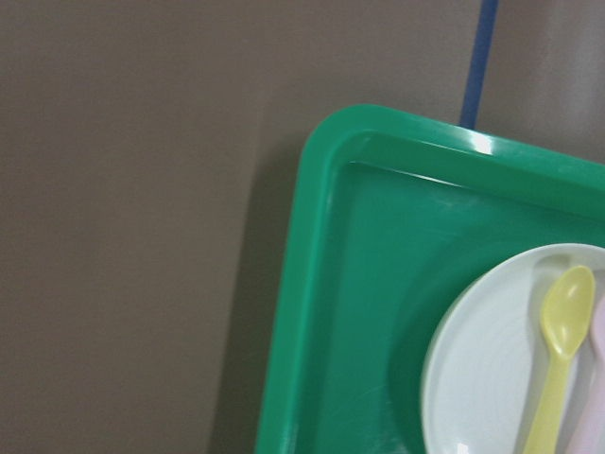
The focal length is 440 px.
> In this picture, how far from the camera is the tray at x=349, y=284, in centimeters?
24.7 centimeters
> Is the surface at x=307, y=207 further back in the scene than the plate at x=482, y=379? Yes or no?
no
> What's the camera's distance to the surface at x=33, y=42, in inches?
8.5 inches
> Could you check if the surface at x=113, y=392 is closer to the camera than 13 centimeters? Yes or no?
no
